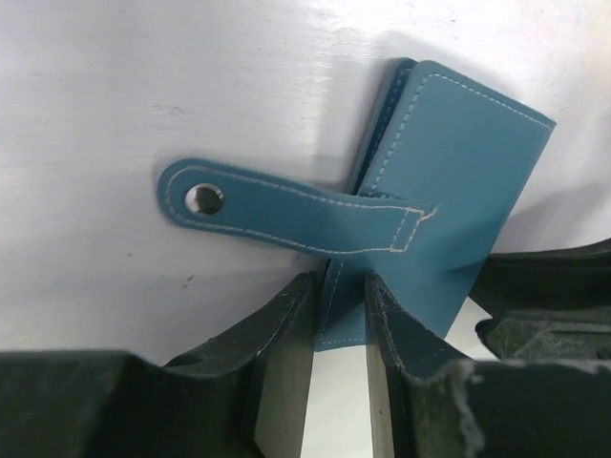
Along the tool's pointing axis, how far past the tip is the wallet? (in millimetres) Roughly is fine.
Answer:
Depth-wise, along the approach, the wallet lies in front of the fingers by 25 mm.
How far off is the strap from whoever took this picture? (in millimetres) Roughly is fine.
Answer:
Measured from the camera, the strap is 123 mm away.
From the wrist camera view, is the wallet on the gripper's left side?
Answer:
No
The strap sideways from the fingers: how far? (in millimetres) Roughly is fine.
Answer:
To line the gripper up with the strap, it needs to move 6 mm to the left.
